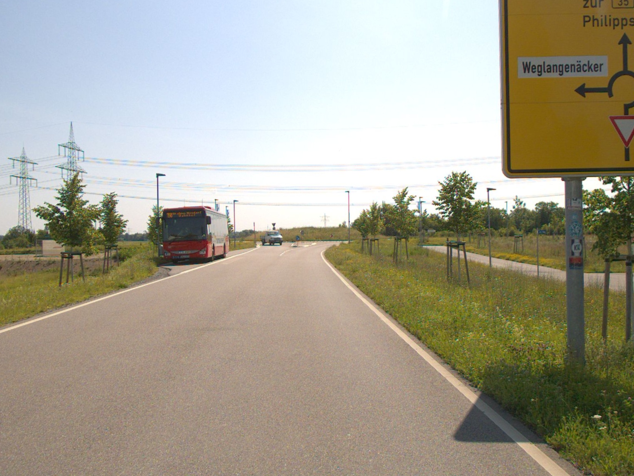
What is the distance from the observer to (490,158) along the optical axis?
8.89 meters

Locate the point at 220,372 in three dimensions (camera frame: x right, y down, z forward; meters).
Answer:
(-1.07, 1.42, 7.37)

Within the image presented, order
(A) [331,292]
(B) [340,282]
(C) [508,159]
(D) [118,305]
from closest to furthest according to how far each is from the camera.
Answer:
1. (C) [508,159]
2. (D) [118,305]
3. (A) [331,292]
4. (B) [340,282]

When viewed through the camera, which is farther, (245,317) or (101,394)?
(245,317)

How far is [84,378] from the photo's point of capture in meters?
7.08

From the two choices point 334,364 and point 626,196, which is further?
point 626,196

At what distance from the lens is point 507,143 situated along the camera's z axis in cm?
873

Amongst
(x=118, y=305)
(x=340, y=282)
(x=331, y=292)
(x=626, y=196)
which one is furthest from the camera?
(x=340, y=282)

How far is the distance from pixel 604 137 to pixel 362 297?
28.6 feet

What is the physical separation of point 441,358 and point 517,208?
180ft

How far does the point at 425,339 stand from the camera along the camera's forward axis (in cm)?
994

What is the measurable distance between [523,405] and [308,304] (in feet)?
30.4

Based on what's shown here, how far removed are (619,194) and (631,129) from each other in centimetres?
221

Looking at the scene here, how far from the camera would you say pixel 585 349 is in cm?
970

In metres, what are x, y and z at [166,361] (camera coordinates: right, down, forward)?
(-1.81, 1.42, 8.00)

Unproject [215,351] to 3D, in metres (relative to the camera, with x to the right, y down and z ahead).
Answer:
(-1.33, 1.41, 8.73)

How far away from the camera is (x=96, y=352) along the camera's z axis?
8.60 metres

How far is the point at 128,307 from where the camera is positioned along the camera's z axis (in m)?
13.8

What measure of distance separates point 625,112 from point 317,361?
5053mm

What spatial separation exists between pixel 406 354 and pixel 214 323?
4.14 m

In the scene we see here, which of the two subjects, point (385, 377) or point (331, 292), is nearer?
point (385, 377)

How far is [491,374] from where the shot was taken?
7042mm

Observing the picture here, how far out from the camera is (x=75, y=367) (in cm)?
769
